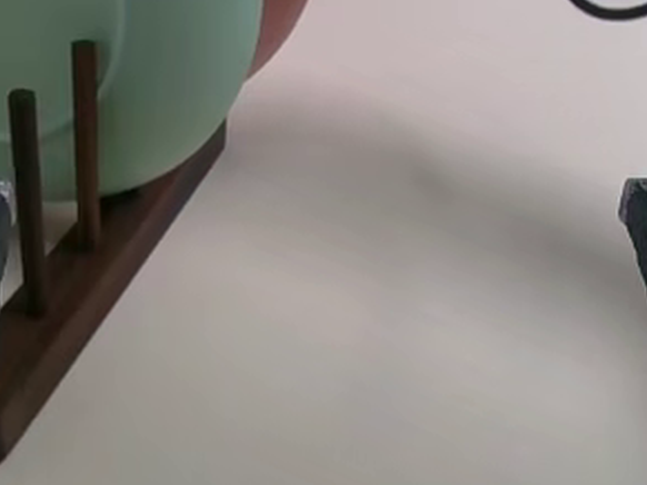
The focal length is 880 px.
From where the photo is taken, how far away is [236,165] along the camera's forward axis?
1.311 feet

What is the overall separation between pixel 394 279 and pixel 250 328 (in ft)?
0.21

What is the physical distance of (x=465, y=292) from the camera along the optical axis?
0.34m

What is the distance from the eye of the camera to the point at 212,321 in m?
0.31

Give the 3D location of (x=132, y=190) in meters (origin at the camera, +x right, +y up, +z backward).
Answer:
(-0.076, 0.021, -0.346)

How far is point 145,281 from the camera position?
0.33 m

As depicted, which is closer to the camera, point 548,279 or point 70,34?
point 70,34

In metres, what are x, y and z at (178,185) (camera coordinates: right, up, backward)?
(-0.060, 0.024, -0.359)

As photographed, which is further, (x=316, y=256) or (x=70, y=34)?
(x=316, y=256)

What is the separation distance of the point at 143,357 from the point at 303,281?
0.235 feet

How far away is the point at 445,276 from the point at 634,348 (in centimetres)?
7.0

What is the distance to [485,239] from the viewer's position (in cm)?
37.2

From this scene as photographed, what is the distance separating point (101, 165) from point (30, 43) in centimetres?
5.1

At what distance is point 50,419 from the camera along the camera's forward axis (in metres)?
0.27

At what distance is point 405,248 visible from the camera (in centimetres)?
36.1

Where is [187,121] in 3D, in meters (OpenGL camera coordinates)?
(-0.047, 0.042, -0.300)

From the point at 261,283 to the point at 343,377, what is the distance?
0.06 metres

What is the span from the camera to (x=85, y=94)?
278mm

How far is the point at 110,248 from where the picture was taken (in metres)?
0.32

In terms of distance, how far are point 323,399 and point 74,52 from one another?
0.446 ft
